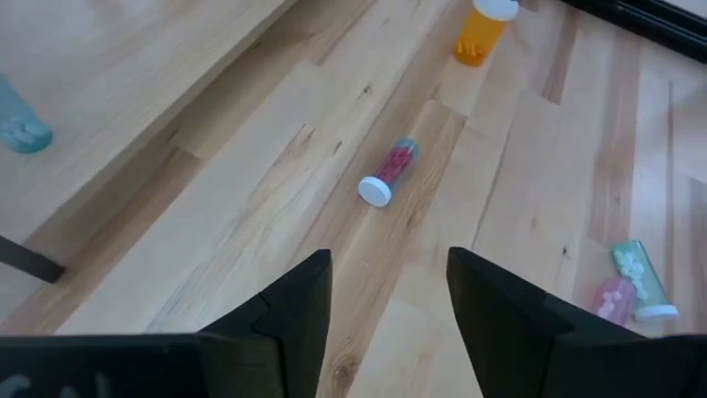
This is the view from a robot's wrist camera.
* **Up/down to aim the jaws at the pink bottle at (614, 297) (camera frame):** down
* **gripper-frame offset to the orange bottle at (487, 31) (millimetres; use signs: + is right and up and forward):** (128, 97, 321)
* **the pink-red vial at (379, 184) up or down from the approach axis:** down
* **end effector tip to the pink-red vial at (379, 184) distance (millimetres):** 170
